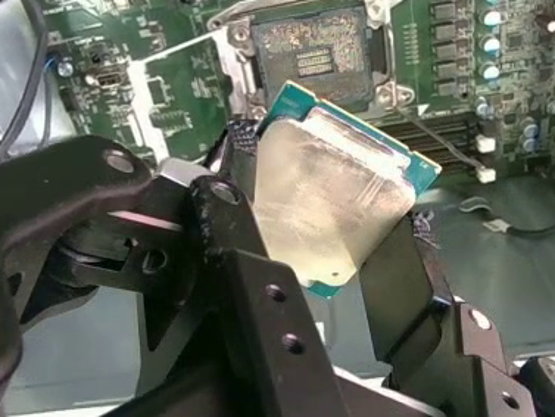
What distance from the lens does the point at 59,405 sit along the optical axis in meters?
0.26

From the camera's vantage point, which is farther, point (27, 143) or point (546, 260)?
point (27, 143)

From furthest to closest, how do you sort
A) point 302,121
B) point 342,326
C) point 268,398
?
point 342,326
point 302,121
point 268,398

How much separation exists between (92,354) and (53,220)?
222mm

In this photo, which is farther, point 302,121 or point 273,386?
point 302,121

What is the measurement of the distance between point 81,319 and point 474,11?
10.32 inches

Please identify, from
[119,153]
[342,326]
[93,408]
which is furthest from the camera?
[342,326]

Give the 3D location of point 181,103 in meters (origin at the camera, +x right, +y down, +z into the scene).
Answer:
(-0.054, -0.058, 0.332)

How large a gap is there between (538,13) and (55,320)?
11.91 inches

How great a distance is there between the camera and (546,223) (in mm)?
312

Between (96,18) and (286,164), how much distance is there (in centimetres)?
21.1

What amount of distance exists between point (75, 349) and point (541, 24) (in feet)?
0.95

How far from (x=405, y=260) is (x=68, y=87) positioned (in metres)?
0.25

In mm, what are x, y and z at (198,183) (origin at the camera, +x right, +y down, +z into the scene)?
(-15, -5, 115)

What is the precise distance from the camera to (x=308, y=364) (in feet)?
0.25

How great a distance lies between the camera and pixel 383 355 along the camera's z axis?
0.13 meters

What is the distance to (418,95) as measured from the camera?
1.065 ft

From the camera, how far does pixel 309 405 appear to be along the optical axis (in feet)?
0.23

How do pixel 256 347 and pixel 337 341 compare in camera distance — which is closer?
pixel 256 347

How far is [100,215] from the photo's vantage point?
9.8cm

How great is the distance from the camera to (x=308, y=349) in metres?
0.08

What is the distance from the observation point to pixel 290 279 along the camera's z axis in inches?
3.65

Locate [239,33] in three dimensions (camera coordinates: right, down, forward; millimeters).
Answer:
(-19, -89, 302)
